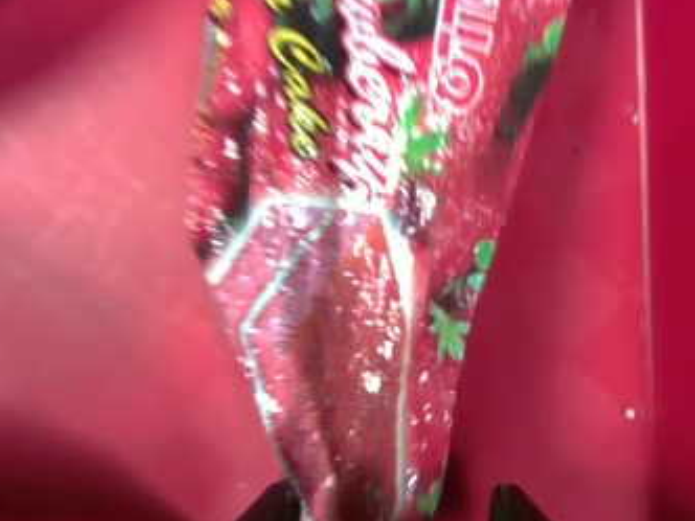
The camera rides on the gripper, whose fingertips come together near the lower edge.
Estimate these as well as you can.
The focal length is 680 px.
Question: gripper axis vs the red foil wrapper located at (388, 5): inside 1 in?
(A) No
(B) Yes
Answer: (A)

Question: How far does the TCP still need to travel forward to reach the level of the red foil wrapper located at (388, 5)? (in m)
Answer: 0.019 m

